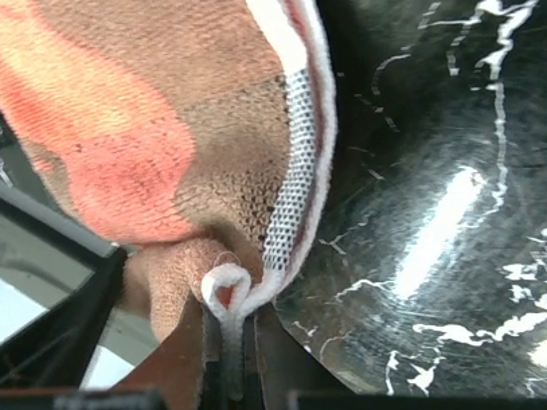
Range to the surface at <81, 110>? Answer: 0.167 metres
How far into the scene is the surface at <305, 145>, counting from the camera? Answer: 0.126 metres
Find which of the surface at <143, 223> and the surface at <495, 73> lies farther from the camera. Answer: the surface at <143, 223>
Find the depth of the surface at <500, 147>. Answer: 0.126 metres
